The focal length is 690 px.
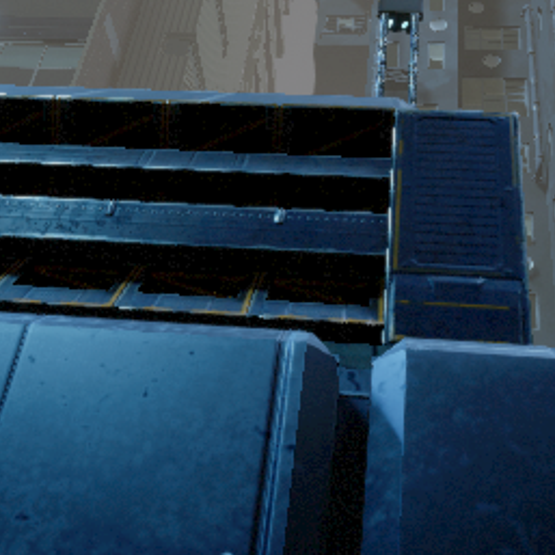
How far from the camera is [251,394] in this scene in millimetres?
1839

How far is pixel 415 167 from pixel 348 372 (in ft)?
3.22

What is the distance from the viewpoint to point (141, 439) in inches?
70.2

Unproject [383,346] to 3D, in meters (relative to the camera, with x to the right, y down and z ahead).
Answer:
(0.37, 0.25, 2.38)

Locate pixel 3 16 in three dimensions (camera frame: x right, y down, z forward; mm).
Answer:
(-11658, -10814, 31987)

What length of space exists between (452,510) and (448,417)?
249mm

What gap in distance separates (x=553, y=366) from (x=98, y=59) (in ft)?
104

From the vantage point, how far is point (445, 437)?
1725mm

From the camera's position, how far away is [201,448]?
5.76 ft

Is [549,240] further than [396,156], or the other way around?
[549,240]

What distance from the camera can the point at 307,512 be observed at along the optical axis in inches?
66.1

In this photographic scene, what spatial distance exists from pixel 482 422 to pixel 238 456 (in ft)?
2.10

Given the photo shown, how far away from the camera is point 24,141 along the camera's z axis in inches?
132

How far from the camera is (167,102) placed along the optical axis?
3187 mm

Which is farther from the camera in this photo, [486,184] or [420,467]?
[486,184]

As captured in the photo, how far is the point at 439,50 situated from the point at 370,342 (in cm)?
2412

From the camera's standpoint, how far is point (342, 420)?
87.7 inches

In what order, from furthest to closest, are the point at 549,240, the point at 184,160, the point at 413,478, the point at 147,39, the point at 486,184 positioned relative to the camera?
the point at 147,39, the point at 549,240, the point at 184,160, the point at 486,184, the point at 413,478

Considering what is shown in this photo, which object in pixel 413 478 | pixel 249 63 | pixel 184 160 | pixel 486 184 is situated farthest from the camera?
pixel 249 63

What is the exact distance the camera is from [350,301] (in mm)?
2829

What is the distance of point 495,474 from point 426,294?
3.10 ft

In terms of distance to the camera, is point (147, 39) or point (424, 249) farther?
point (147, 39)

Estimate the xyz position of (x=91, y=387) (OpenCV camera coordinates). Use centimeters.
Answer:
(-51, 31, 189)
